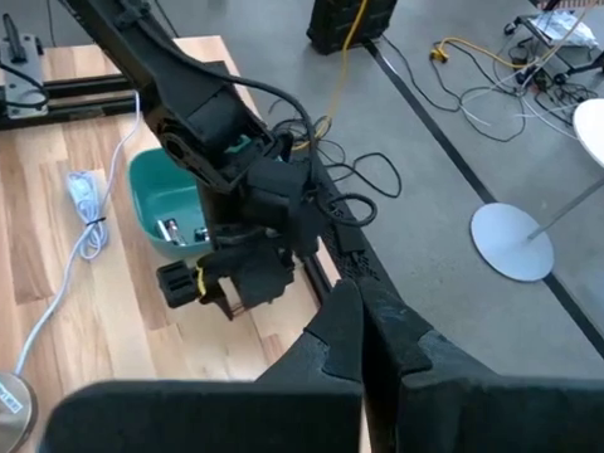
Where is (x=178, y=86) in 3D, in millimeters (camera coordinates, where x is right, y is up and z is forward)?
(-104, 118, 344)

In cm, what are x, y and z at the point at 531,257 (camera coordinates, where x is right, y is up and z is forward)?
(102.7, -13.8, 178.9)

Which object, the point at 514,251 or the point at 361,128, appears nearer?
the point at 514,251

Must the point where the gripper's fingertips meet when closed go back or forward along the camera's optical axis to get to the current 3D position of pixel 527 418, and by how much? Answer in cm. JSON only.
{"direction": "back", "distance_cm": 7.5}

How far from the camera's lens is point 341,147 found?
1.950m

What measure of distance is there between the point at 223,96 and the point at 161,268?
0.200 m

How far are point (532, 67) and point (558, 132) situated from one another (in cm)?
53.4

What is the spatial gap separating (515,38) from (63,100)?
10.190 ft

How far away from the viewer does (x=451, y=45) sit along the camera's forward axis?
2.639 meters

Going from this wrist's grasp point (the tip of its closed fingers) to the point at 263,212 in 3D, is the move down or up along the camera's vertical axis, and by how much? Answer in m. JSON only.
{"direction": "up", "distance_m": 0.032}

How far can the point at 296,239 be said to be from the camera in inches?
15.30

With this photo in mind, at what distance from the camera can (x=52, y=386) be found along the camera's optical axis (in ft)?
1.496

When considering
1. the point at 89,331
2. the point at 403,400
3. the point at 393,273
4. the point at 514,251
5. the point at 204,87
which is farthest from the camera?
the point at 514,251

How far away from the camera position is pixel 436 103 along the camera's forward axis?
2279 mm

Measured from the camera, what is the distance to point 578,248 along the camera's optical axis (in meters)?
1.905

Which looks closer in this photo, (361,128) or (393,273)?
(393,273)

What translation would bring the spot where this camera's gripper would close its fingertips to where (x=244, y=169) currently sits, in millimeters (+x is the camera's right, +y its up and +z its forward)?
(-65, 71, 265)

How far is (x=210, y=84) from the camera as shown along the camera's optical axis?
36.0cm

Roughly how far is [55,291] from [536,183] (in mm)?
2226

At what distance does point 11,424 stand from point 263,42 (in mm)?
2222

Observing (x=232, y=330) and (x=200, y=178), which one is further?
(x=232, y=330)

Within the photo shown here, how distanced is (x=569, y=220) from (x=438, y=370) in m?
2.340

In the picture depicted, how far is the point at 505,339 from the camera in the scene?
157.2cm

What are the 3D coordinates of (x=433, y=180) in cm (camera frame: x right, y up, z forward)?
(63.6, 22.2, 195.7)

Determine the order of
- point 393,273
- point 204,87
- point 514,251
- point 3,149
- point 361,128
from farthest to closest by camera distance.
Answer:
point 361,128
point 514,251
point 393,273
point 3,149
point 204,87

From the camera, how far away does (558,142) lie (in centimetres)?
231.7

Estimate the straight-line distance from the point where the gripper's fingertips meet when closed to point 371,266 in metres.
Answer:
0.842
